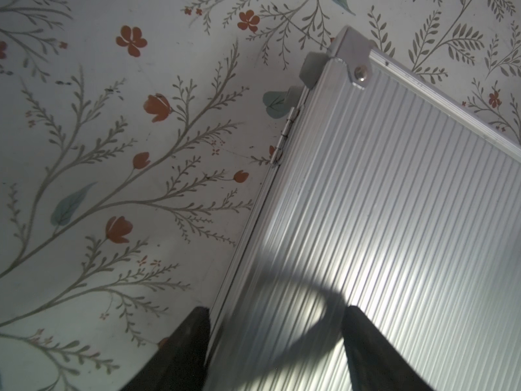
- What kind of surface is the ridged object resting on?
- It is on a pale surface printed with a pattern of flowers, leaves and branching stems.
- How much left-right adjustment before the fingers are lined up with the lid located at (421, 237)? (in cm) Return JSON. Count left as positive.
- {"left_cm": -6}
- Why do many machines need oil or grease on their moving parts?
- Lubrication reduces friction between the parts, so they wear less and stay cooler.
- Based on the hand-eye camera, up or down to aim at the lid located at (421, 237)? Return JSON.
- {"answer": "up"}
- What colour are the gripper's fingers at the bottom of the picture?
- Black or very dark
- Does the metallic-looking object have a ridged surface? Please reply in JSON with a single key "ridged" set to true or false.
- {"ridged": true}
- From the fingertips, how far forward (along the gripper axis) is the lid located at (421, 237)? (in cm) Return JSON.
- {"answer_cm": 2}
